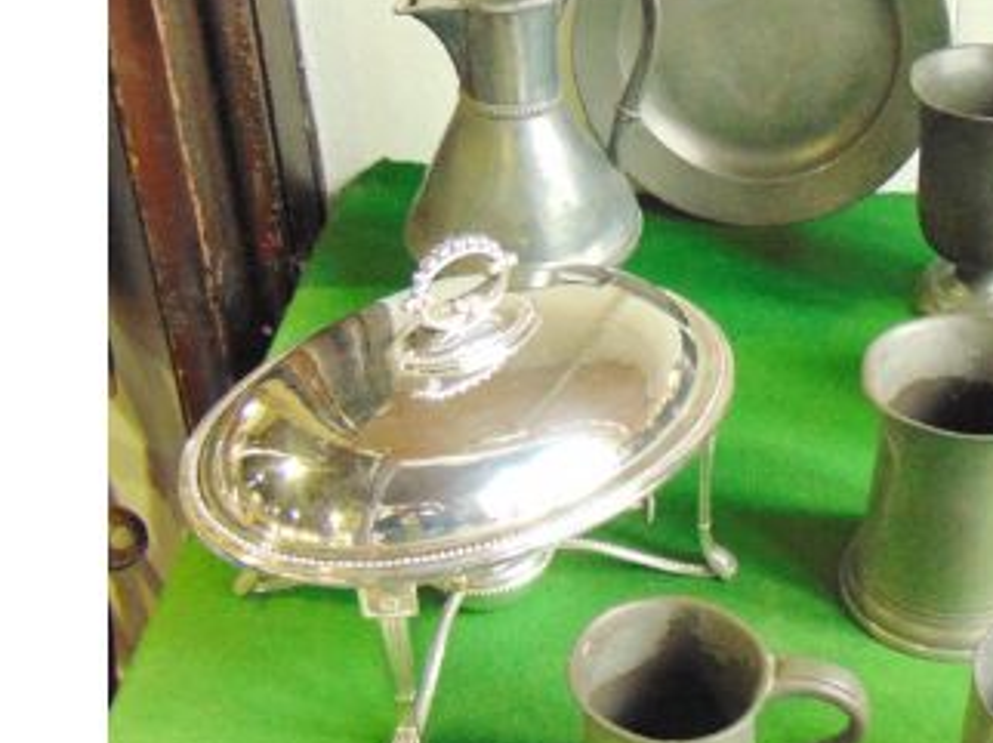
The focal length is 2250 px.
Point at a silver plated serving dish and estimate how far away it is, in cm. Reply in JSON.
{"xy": [464, 445], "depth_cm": 110.5}
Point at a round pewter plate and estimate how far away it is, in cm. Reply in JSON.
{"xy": [766, 44], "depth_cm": 150.0}
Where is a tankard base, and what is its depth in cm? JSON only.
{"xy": [935, 624], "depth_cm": 119.2}
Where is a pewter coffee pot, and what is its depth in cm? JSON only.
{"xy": [525, 115], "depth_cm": 130.5}
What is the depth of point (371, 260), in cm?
149.5
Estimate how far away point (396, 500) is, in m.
1.087
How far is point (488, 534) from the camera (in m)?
1.082
